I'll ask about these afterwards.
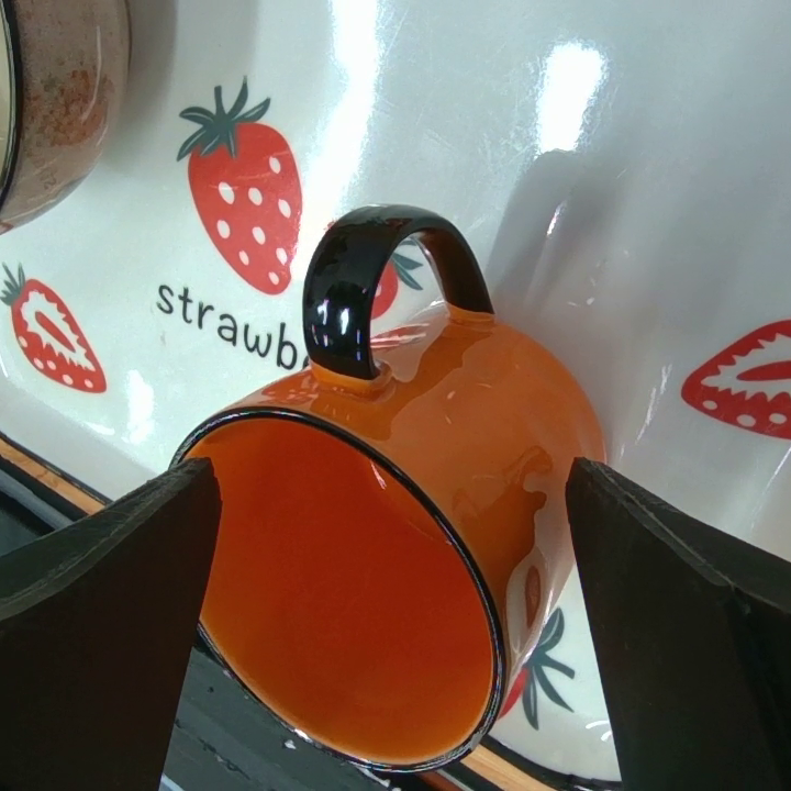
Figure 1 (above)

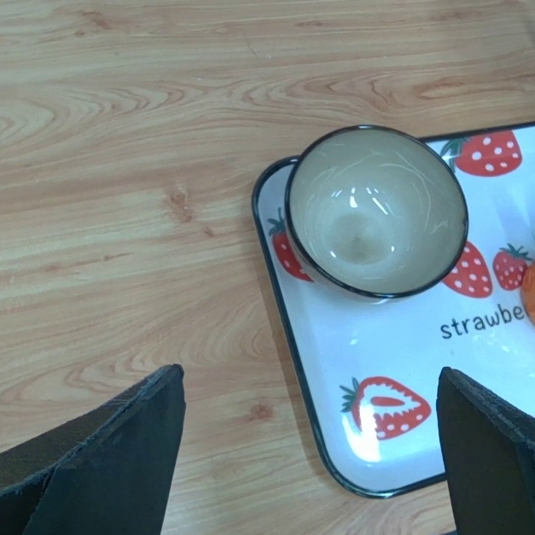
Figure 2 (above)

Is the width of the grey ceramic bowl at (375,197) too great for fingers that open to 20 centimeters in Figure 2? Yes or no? no
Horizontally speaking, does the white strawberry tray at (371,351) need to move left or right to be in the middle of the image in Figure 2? left
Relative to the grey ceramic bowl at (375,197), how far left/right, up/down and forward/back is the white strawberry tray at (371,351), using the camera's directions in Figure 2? 0.5 centimeters left, 11.8 centimeters down and 1.1 centimeters back
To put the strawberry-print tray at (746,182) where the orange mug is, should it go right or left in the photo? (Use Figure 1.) left
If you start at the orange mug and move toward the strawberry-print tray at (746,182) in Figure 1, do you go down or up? up
